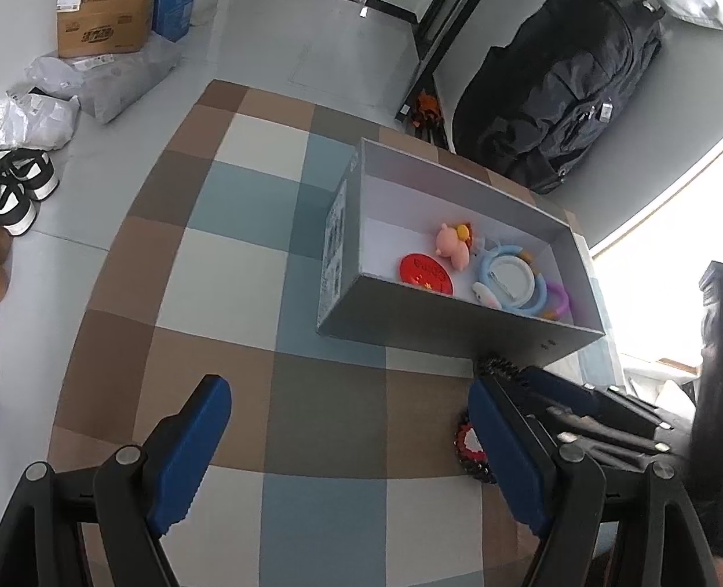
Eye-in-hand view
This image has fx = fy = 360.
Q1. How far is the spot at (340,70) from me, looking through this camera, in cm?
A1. 116.9 centimeters

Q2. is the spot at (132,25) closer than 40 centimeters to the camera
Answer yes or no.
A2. no

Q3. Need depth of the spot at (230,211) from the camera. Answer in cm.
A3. 20.7 centimeters

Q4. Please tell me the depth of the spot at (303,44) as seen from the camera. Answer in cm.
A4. 119.1 centimeters

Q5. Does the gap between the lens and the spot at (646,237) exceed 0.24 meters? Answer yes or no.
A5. yes

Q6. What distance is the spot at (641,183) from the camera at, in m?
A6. 0.383 meters

